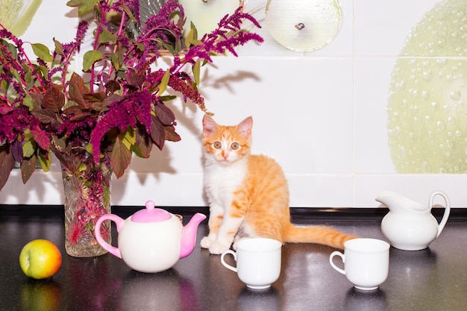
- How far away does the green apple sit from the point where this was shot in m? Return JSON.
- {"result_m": 1.40}
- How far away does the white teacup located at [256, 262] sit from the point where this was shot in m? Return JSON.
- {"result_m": 1.34}
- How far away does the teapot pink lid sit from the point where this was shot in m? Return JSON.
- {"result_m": 1.44}
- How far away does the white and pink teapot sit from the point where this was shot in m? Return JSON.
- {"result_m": 1.41}
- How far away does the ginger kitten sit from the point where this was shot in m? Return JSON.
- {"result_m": 1.61}
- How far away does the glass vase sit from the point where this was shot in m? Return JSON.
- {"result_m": 1.49}
